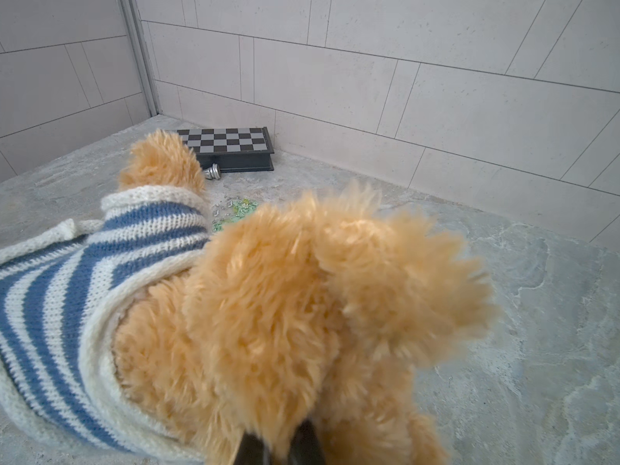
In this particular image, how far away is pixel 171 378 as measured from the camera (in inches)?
3.40

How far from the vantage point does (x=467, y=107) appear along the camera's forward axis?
50.4cm

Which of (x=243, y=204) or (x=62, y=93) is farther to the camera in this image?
(x=62, y=93)

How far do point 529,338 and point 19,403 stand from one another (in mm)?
477

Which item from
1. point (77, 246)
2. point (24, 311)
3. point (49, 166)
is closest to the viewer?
point (24, 311)

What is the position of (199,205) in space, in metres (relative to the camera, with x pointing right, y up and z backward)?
(-0.056, 0.012, -0.126)

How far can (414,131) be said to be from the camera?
551 mm

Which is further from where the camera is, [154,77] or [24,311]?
[154,77]

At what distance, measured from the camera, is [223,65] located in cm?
61.9

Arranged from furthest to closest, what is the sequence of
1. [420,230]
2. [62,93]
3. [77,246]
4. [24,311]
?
[62,93]
[77,246]
[24,311]
[420,230]

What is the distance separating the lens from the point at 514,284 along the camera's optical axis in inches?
16.59

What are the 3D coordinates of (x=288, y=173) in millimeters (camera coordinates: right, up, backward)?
(-51, 115, -568)

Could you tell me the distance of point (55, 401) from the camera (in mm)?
90

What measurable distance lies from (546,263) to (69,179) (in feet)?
2.780

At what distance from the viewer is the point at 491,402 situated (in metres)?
0.292

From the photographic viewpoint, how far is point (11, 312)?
9.7cm

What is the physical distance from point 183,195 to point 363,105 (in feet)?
1.693

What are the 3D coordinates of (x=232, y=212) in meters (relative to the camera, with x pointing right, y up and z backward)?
(-0.138, 0.030, -0.444)

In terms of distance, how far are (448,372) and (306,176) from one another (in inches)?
15.65

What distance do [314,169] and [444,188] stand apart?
0.265 meters

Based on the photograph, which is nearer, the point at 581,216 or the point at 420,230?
the point at 420,230

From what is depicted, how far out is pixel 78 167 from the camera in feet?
1.610

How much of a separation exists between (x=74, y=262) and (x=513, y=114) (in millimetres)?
606
